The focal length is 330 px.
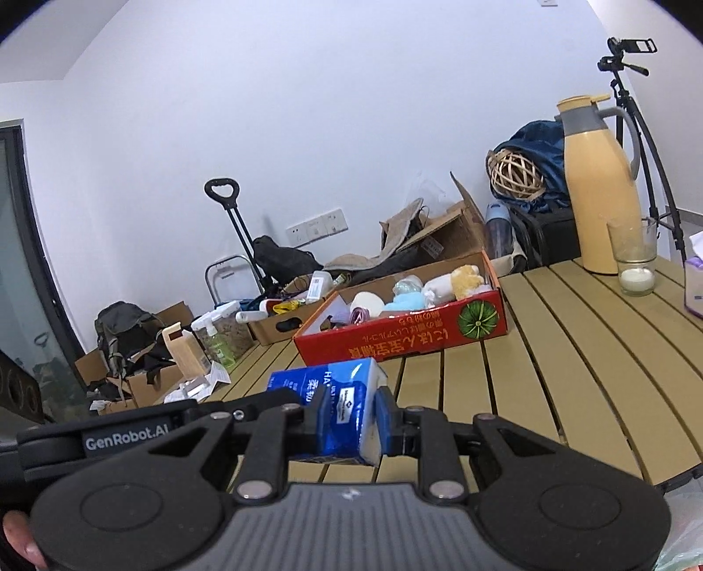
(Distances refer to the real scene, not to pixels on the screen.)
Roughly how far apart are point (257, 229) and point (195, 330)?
0.727 metres

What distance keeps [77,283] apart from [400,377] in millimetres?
2051

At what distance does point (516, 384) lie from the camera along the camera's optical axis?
324 mm

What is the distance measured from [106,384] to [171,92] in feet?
4.942

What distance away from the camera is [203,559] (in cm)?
3.6

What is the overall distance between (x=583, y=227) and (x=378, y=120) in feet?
2.919

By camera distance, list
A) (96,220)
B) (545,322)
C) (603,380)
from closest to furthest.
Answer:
(603,380), (545,322), (96,220)

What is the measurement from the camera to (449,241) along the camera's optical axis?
2.668ft

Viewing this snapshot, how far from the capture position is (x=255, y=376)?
63.6cm

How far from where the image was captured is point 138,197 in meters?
1.422

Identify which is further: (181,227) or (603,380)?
(181,227)

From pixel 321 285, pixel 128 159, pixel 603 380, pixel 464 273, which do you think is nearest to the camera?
pixel 603 380

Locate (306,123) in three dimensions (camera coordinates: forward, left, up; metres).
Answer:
(1.124, 0.187, 0.767)

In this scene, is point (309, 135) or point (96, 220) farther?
point (96, 220)

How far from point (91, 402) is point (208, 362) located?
45.65 inches

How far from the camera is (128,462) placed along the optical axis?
5.8cm

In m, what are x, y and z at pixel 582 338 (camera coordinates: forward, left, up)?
(0.337, -0.288, -0.027)

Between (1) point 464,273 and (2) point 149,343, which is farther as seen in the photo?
(2) point 149,343

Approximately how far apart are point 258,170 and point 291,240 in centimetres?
34.4

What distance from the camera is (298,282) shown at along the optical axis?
1.012 metres

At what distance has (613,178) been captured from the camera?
1.191ft

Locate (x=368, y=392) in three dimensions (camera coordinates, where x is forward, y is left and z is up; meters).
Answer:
(0.140, -0.007, -0.033)

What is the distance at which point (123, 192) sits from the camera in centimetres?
143.2
